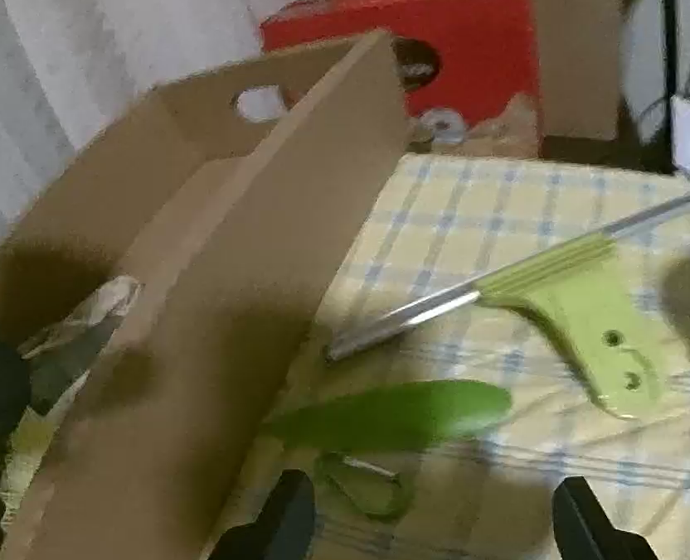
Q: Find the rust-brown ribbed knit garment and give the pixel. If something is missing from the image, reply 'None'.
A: None
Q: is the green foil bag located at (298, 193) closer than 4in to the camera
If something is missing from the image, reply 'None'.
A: None
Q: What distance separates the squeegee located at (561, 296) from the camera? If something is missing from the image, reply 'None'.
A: 8.3in.
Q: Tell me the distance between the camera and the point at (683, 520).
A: 5.8in.
